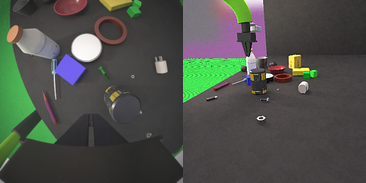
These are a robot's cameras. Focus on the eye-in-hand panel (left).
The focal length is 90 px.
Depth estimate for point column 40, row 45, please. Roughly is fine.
It's 5 in away.
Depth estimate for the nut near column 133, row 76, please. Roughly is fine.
It's 10 in away.
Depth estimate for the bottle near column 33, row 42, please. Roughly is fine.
It's 5 in away.
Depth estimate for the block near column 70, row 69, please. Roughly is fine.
It's 9 in away.
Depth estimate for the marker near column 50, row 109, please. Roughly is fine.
It's 11 in away.
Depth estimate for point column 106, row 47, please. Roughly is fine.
It's 10 in away.
